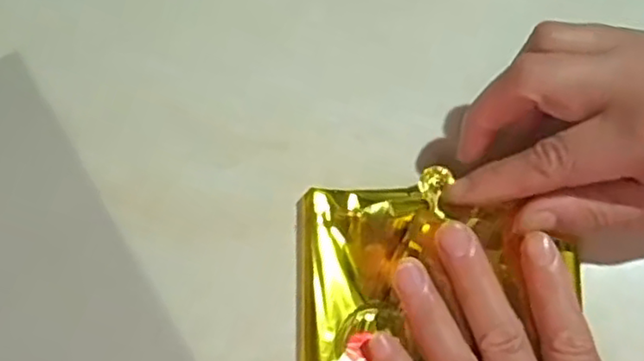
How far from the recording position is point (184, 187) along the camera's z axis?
0.286 metres

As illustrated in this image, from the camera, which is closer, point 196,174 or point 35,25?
point 196,174

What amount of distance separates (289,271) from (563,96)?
0.134 meters

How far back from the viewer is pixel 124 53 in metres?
0.308

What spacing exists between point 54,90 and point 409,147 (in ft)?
0.570

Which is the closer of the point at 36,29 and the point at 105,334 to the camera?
the point at 105,334

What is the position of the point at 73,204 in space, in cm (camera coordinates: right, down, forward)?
(-12.6, 1.2, 32.1)

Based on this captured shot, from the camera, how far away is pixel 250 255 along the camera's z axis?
27.9 centimetres

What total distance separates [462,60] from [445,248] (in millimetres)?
102

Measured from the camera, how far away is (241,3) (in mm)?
310

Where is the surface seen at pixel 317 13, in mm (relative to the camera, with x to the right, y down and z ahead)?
(-2, -83, 313)

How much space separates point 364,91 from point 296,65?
35 mm

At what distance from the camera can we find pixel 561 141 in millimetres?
248

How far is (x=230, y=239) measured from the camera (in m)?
0.280

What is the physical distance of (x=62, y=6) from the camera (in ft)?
1.061

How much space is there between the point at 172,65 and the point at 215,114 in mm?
33

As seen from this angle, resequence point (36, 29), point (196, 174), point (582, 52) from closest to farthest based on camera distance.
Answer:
point (582, 52) < point (196, 174) < point (36, 29)

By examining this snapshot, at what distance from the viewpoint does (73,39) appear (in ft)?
1.040

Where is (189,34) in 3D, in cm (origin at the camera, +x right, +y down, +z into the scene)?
(-6.4, -7.1, 30.7)

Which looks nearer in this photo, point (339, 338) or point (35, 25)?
point (339, 338)

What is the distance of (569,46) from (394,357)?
5.61 inches

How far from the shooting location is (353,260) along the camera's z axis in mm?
274

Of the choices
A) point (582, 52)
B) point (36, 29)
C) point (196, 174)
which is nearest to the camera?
point (582, 52)
